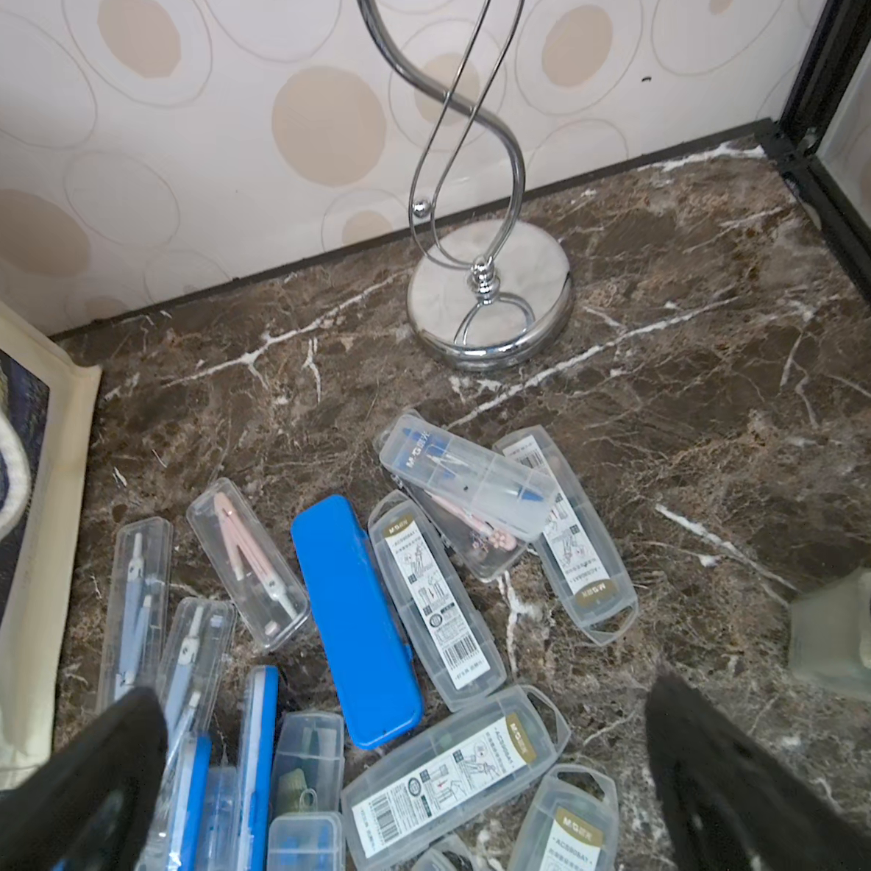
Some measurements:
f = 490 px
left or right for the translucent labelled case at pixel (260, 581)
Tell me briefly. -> It's left for the translucent labelled case at pixel (260, 581).
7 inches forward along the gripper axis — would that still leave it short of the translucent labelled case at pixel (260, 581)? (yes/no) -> Yes.
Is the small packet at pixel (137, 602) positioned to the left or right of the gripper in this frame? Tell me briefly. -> left
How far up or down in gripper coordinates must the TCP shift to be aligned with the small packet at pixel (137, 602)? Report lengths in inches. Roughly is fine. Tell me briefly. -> Go 8 inches down.
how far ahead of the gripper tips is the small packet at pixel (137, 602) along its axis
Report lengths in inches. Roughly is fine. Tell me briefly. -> About 9 inches, forward only.
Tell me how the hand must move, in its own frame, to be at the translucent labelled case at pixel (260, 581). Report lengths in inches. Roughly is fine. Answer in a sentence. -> It's 4 inches left, 7 inches down and 9 inches forward in the gripper's frame.
